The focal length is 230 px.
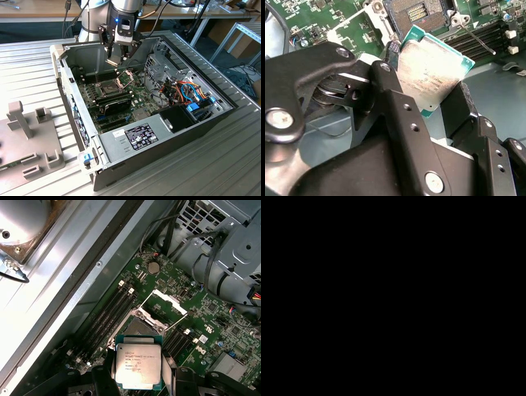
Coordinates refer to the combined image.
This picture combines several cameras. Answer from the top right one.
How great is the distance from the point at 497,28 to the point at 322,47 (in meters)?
0.222

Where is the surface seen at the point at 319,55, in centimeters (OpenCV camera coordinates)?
(-3.2, -1.8, 9.9)

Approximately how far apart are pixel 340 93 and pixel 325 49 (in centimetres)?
2.1

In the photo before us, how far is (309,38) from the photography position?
0.908ft

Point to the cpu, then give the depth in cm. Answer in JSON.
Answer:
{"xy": [430, 71], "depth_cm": 14.8}

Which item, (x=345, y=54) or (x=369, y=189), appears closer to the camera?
(x=369, y=189)

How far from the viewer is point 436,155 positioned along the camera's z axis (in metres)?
0.075

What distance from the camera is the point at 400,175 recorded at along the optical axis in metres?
0.069

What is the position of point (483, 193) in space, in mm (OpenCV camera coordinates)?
(30, 33, 75)

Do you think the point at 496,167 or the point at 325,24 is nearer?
the point at 496,167

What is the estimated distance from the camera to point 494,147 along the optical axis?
0.098 m

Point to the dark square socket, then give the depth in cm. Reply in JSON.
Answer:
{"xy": [416, 12], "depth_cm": 25.3}

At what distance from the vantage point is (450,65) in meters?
0.146

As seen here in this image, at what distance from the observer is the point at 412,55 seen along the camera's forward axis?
0.142m

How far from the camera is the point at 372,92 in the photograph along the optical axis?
0.363ft

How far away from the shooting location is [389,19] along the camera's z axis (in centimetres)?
25.9

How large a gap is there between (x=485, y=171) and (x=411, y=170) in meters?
0.035

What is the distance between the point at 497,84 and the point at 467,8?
9.1cm

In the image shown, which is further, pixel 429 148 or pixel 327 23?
pixel 327 23
